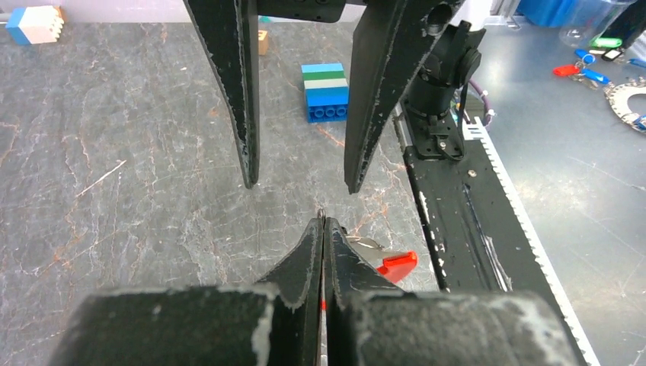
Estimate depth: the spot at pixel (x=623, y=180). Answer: 44.6 cm.
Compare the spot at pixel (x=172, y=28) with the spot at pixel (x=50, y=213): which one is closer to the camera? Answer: The spot at pixel (x=50, y=213).
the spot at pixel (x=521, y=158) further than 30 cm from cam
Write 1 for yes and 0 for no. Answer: 1
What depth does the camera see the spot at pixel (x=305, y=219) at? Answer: 38.9 cm.
